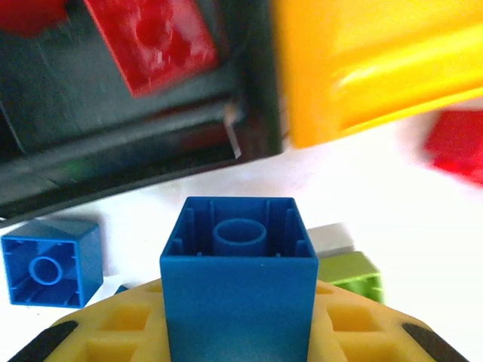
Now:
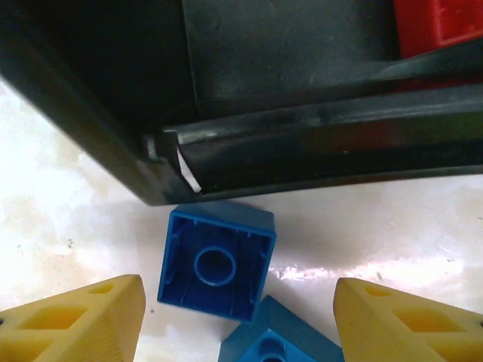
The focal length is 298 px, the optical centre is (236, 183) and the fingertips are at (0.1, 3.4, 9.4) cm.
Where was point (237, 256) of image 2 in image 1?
[60, 260]
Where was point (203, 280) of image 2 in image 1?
[41, 282]
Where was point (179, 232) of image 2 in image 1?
[15, 250]
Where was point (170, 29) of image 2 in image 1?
out of view
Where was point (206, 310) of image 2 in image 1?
[49, 304]
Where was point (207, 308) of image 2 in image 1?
[51, 302]
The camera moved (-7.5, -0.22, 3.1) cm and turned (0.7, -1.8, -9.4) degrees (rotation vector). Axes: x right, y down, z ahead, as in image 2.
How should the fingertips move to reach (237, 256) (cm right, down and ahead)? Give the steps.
Match in image 1: (60, 260)
Lens distortion: small
Corrected for the turn = (60, 260) rotated by (-0.7, 1.8, 9.4) degrees = (62, 234)
Shift in x = 62 - 237 = -175 px
Pixels from centre = 62 - 236 = -174 px
Depth = (focal length * move right - pixels from centre * move ahead) / shift = (298 * (-7.5) - (-174) * 3.1) / (-175) = (-2235 - (-539.4)) / (-175) = -1695.6 / (-175) = 9.7 cm
Right of the camera = (x - centre x) * depth / focal length = (237 - 236) * 9.7 / 298 = 0.0 cm
Down from the camera = (y - centre y) * depth / focal length = (256 - 183) * 9.7 / 298 = 2.4 cm
From the fingertips = (right, down, depth) - fingertips = (0.0, 2.4, 9.7) - (0.1, 3.4, 9.4) = (-0.1, -1.0, 0.3) cm
If I closed now, would that point be between the fingertips? maybe
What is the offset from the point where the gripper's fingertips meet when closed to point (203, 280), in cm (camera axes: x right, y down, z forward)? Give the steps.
Match in image 1: (41, 282)
Lens distortion: small
Corrected for the turn = (41, 282) rotated by (-0.7, 1.8, 9.4) degrees = (40, 252)
Shift in x = 40 - 203 = -163 px
Pixels from centre = 40 - 236 = -196 px
Depth = (focal length * move right - pixels from centre * move ahead) / shift = (298 * (-7.5) - (-196) * 3.1) / (-163) = (-2235 - (-607.6)) / (-163) = -1627.4 / (-163) = 10.0 cm
Right of the camera = (x - centre x) * depth / focal length = (203 - 236) * 10.0 / 298 = -1.1 cm
Down from the camera = (y - centre y) * depth / focal length = (280 - 183) * 10.0 / 298 = 3.3 cm
From the fingertips = (right, down, depth) - fingertips = (-1.1, 3.3, 10.0) - (0.1, 3.4, 9.4) = (-1.2, -0.1, 0.6) cm
If I closed now, would that point be between the fingertips? maybe
